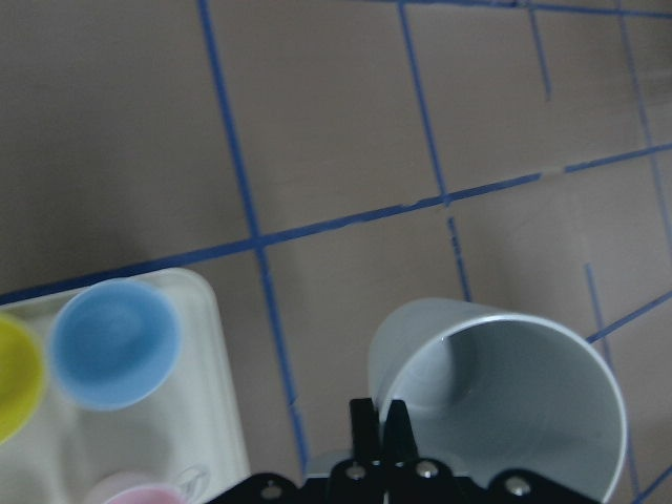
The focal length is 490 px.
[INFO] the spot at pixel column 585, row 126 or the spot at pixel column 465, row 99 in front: spot at pixel column 465, row 99
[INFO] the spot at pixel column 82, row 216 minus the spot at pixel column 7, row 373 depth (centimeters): 5.9
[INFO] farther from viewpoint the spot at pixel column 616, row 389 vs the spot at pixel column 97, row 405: spot at pixel column 97, row 405
